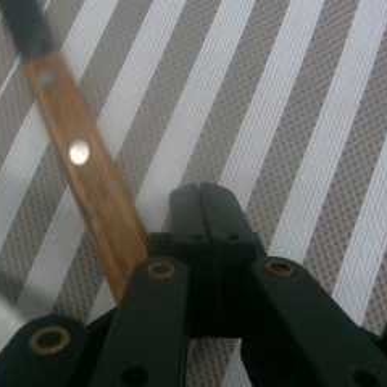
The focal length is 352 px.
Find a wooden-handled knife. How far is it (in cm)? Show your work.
Location: (88, 171)
Endpoints: (59, 150), (99, 133)
Size in the image = sqrt((99 - 59)^2 + (150 - 133)^2) = 43 px
Physical size ≈ 1.1 cm
Depth = focal length * physical size / size in the image = 352 * 1.1 / 43 = 9.0 cm
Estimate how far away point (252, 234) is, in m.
0.077
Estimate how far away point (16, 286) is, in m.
0.109
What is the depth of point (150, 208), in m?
0.112
